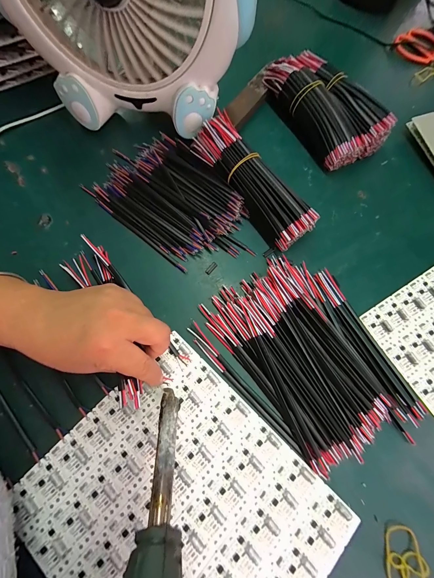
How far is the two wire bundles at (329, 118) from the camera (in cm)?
34.2
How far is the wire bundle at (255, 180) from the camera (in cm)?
30.0
